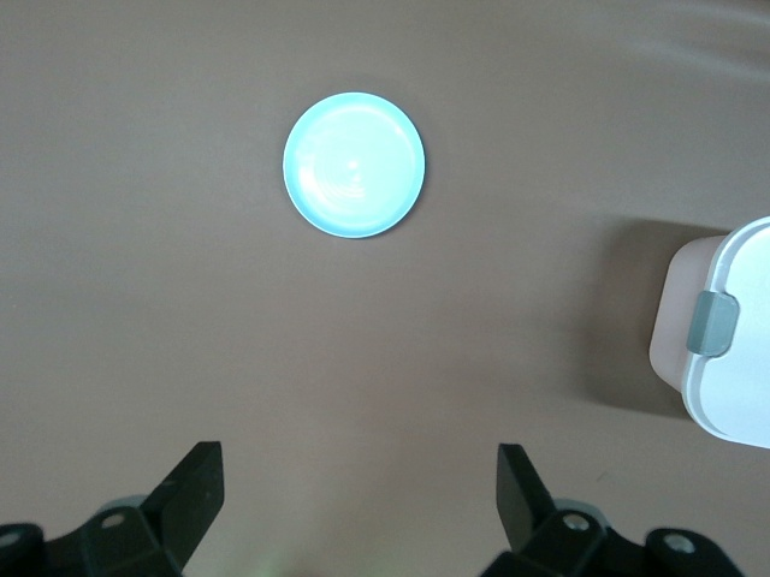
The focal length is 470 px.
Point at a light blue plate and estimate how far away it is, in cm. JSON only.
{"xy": [354, 155], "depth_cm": 61.7}
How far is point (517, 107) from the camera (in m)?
0.60
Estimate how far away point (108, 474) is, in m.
0.70
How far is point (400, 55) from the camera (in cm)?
60.4
